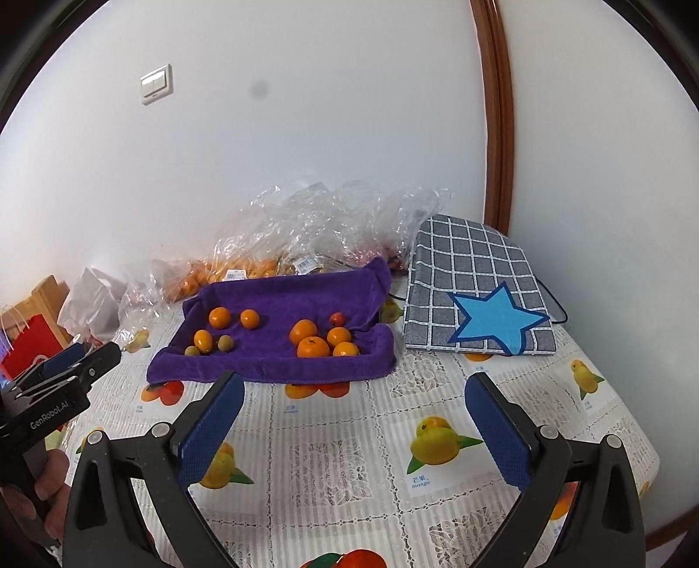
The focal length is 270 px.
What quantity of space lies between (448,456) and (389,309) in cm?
26.4

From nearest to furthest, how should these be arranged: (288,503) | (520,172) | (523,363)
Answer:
(288,503), (523,363), (520,172)

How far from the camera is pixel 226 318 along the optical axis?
0.42 metres

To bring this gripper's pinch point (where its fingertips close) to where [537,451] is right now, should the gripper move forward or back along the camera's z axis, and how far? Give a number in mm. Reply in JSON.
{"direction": "back", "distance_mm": 73}

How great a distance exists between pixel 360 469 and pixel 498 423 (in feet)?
0.67

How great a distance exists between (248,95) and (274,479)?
2.209 feet

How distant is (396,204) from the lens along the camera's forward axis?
45.3 cm

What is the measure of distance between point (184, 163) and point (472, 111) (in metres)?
0.70

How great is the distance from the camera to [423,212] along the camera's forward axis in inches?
18.95

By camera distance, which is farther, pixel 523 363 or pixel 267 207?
pixel 267 207

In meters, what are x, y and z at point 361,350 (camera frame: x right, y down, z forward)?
(0.010, 0.071, 0.360)

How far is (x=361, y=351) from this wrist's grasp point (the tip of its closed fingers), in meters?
0.23

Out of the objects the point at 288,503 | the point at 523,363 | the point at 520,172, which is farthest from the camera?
the point at 520,172

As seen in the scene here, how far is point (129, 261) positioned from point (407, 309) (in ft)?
2.50

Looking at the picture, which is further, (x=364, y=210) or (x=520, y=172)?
(x=520, y=172)

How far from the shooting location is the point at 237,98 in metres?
0.43

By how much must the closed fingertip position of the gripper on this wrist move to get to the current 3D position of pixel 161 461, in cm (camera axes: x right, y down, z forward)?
(-5.5, 0.9, -8.0)

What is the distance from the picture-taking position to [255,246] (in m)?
0.56

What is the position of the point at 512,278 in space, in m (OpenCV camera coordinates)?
(0.282, -0.034, 0.424)

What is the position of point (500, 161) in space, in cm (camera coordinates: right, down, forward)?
(36.1, -33.9, 53.7)

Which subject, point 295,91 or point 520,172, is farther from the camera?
point 520,172

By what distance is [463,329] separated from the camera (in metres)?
0.36

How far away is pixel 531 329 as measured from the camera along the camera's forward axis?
33.2cm

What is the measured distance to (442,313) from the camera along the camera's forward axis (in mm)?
390

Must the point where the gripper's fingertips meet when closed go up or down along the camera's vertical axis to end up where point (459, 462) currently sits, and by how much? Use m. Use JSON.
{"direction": "down", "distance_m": 0.131}

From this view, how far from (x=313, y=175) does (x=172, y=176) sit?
0.35 meters

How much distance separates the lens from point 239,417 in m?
0.29
